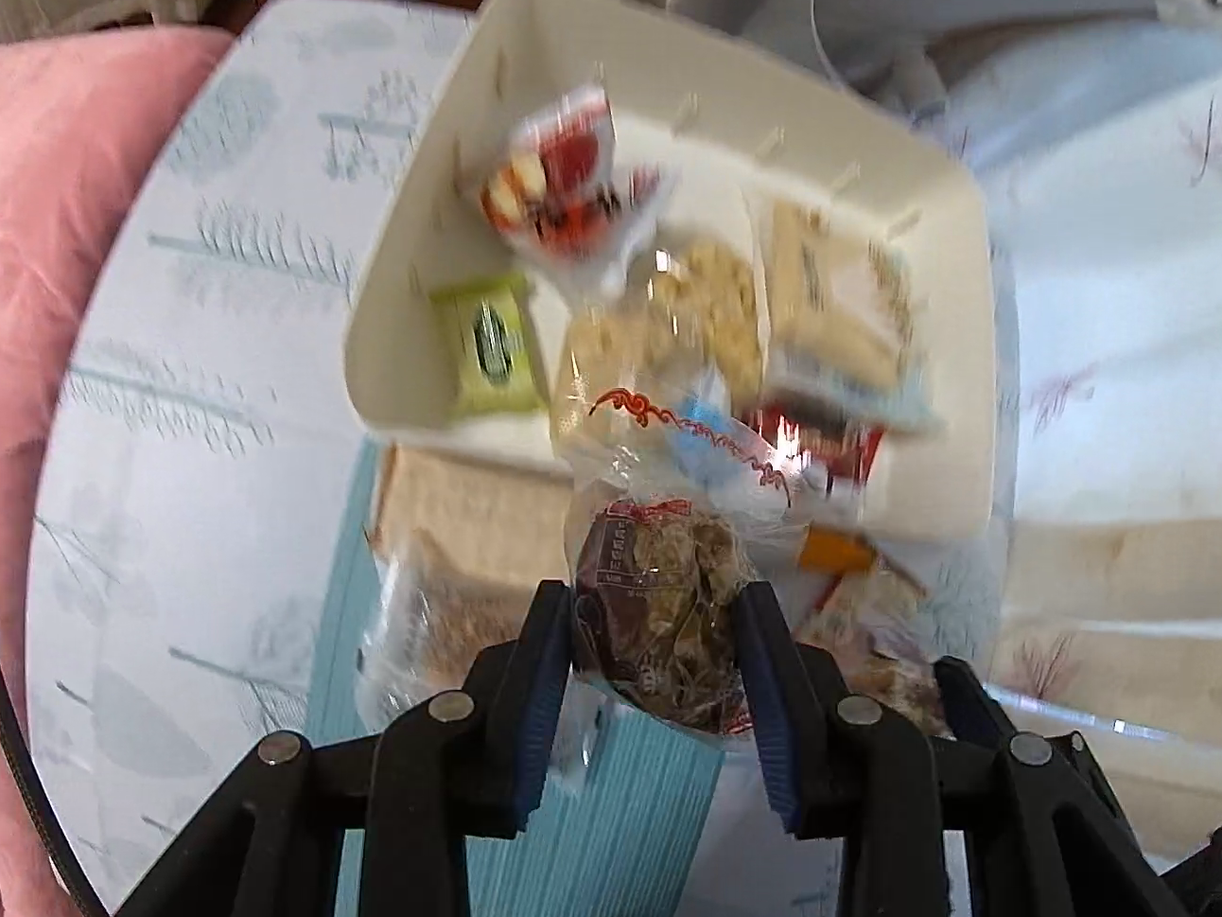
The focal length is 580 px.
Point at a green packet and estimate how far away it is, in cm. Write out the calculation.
Position in the image: (484, 322)
Edges: (453, 356), (530, 340)
Apparent span = √((530 - 453)² + (356 - 340)²) = 79 px
True span ≈ 3.9 cm
Depth = focal length × true span / apparent span = 580 × 3.9 / 79 = 28.6 cm
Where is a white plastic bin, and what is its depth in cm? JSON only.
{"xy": [705, 104], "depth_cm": 31.5}
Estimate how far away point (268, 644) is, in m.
0.243
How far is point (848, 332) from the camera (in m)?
0.303
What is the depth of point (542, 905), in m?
0.266
